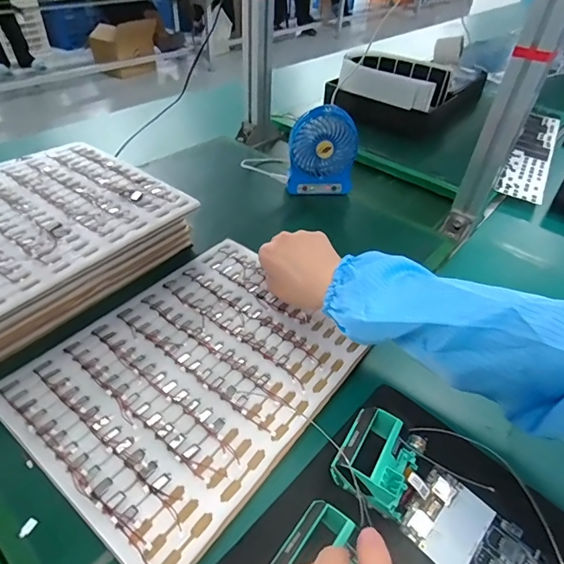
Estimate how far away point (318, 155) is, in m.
0.619
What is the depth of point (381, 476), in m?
0.322
